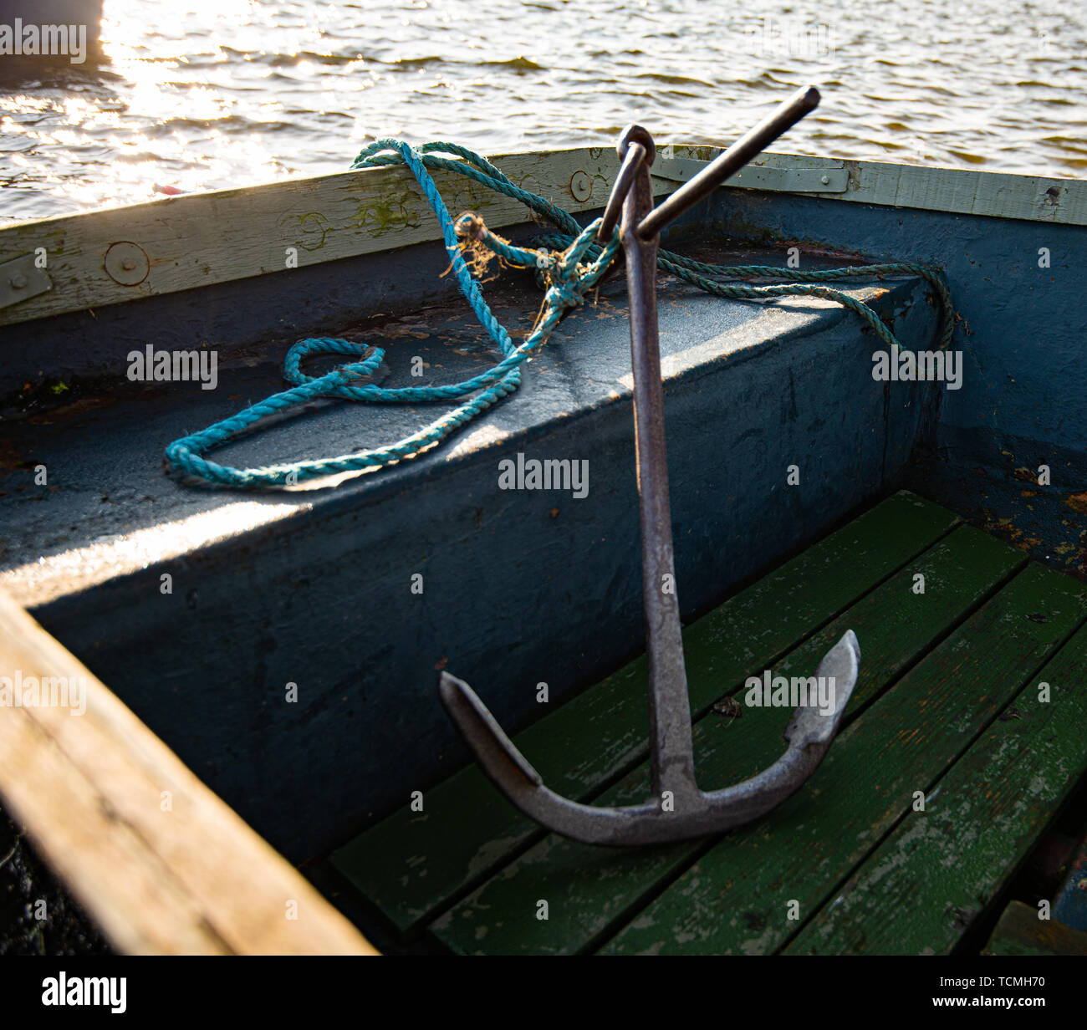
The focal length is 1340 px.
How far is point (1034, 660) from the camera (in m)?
1.59
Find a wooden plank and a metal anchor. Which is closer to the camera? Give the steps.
Wooden plank: pixel (620, 718), depth: about 145.8 cm
Metal anchor: pixel (655, 544), depth: about 124.8 cm
Comparison: 124.8 < 145.8
Closer: metal anchor
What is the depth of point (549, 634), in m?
1.47
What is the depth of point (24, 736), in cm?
87.8
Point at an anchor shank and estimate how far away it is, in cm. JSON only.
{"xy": [653, 513], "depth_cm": 125.4}
